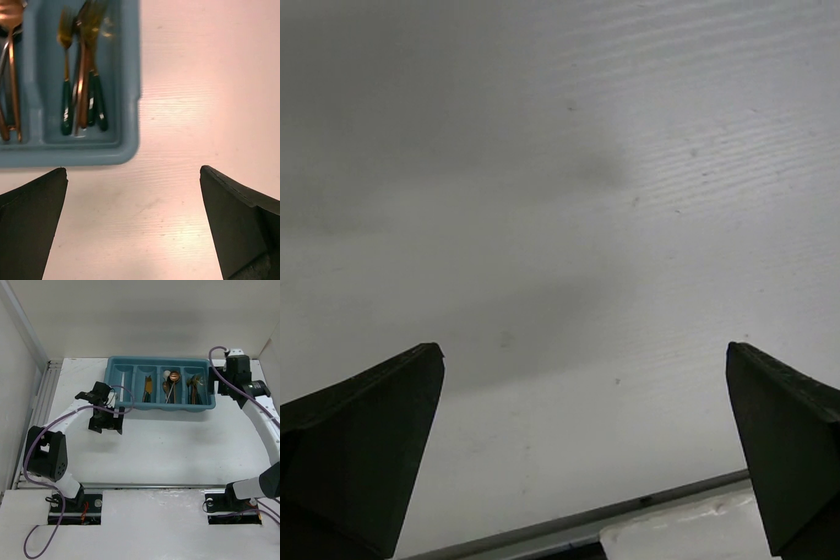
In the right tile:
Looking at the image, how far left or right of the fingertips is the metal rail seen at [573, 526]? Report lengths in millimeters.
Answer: Left: 12 mm
